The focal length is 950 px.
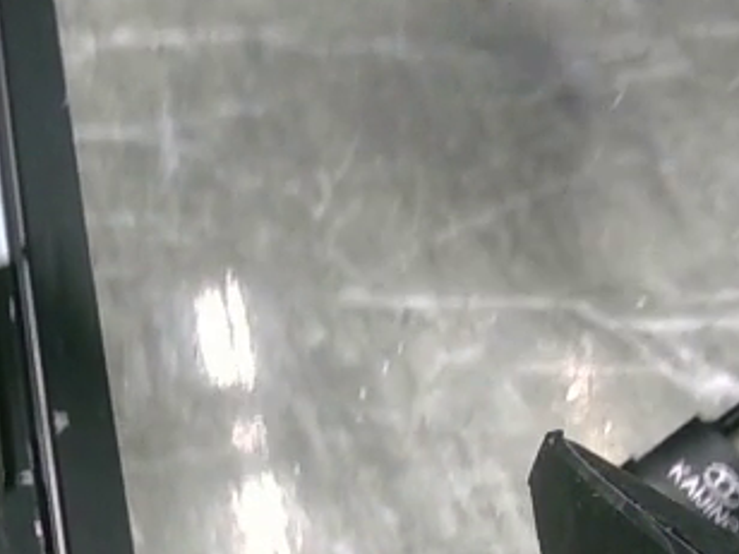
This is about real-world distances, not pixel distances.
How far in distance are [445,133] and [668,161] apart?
102 millimetres

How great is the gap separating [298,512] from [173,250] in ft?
0.474

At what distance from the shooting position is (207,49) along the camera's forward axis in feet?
1.650

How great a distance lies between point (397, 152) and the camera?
0.462 m

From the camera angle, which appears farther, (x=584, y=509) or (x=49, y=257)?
(x=49, y=257)

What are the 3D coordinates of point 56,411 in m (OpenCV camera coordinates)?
(-0.153, 0.066, 0.448)

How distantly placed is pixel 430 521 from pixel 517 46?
23.2 cm

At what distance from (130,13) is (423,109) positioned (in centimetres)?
17.8

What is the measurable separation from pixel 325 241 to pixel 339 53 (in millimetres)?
103

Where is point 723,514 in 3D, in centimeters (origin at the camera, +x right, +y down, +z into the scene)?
(13.1, 8.9, 35.5)

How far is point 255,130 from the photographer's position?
0.479m

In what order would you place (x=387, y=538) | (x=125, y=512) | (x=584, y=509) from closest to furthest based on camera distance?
(x=584, y=509)
(x=387, y=538)
(x=125, y=512)

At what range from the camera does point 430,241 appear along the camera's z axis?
442 mm

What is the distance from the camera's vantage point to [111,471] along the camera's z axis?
43.0 cm

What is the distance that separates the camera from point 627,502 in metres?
0.112

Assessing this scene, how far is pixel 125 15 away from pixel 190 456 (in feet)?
0.826

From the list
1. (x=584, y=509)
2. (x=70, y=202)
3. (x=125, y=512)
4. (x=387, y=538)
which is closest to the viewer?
(x=584, y=509)

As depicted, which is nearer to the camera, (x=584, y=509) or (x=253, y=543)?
(x=584, y=509)

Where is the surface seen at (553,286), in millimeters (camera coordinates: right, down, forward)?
(80, 5, 424)

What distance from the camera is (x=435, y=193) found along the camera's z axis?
45.0cm

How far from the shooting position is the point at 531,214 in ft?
1.440

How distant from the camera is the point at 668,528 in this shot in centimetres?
10.3

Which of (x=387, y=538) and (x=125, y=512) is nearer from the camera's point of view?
(x=387, y=538)
